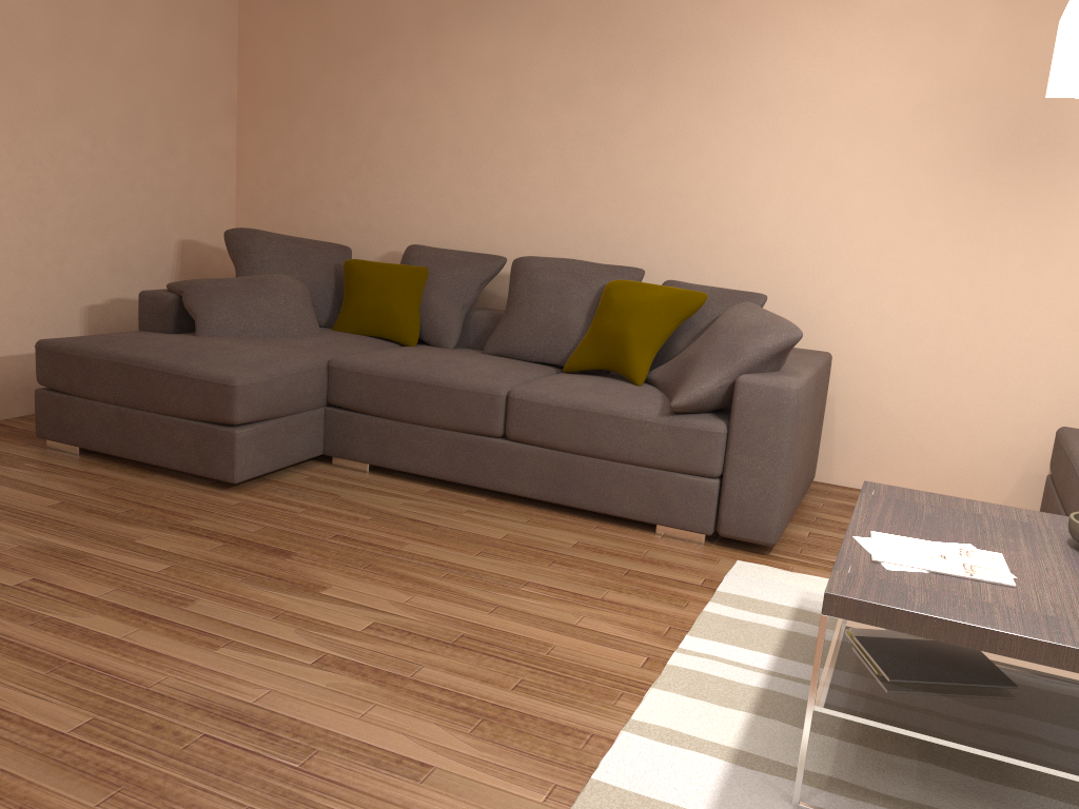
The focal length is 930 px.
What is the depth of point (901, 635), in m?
2.523
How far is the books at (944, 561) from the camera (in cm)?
244.5
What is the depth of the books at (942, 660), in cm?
245.9
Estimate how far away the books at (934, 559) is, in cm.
242.9
